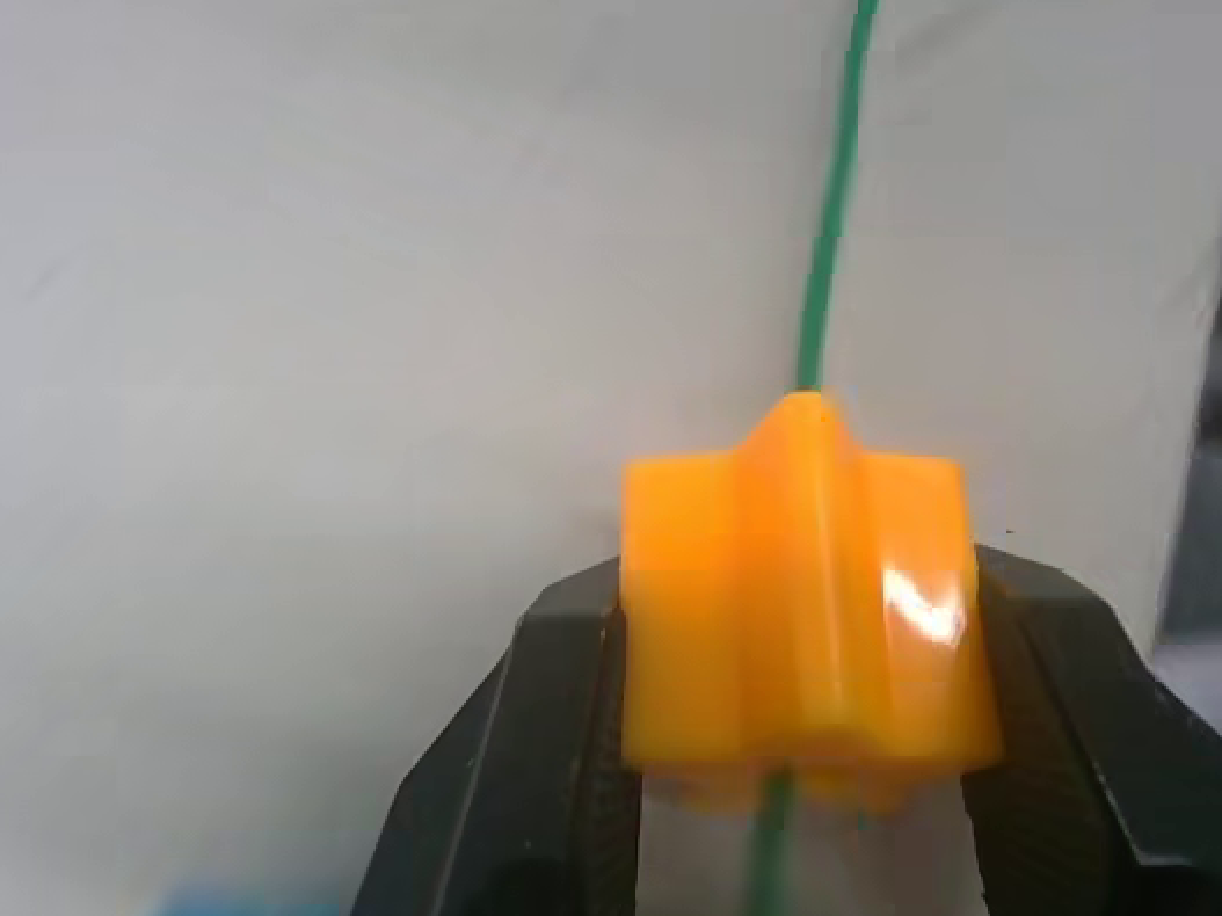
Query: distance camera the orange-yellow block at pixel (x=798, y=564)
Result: Estimated at 7.7 centimetres.
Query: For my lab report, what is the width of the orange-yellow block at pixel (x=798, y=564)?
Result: 3.2 centimetres
